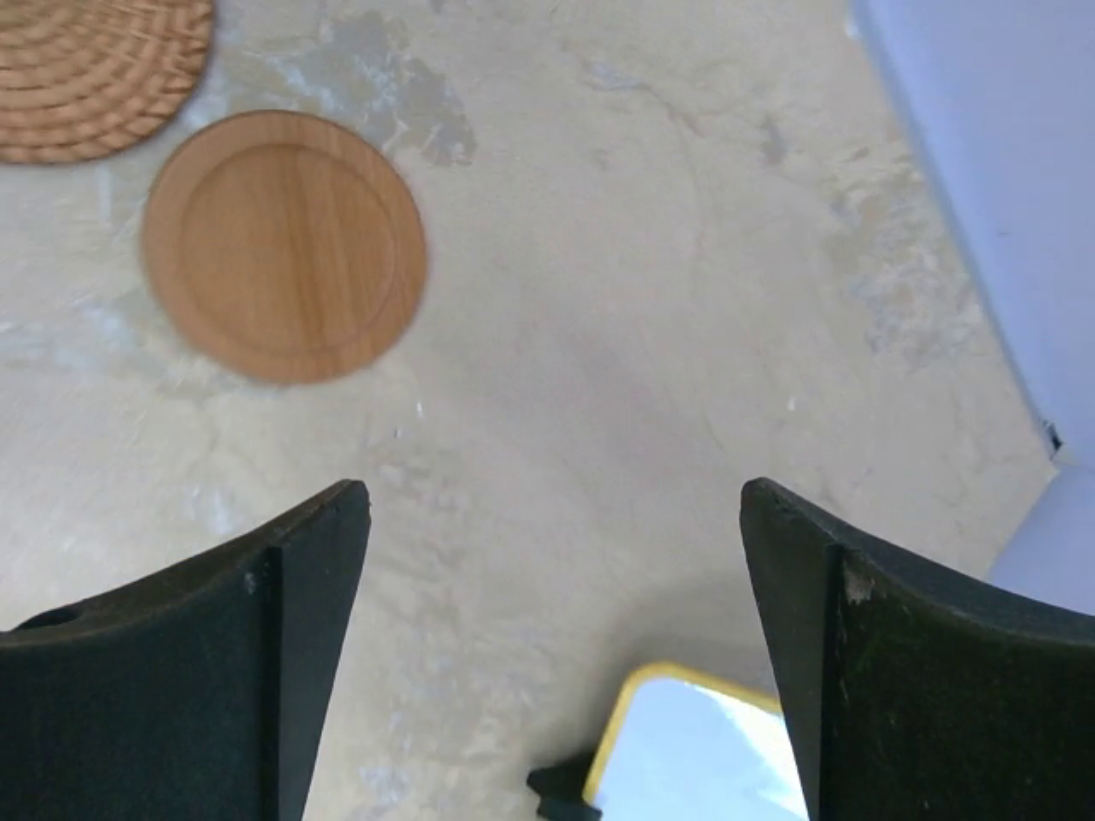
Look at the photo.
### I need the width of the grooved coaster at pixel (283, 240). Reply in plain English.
The physical width of the grooved coaster at pixel (283, 240) comes out to 3.5 inches.

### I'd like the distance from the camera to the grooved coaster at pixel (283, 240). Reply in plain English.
Along the camera's viewing axis, the grooved coaster at pixel (283, 240) is 8.8 inches out.

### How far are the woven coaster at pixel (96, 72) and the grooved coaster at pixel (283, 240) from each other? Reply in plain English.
Between the woven coaster at pixel (96, 72) and the grooved coaster at pixel (283, 240), the distance is 2.6 inches.

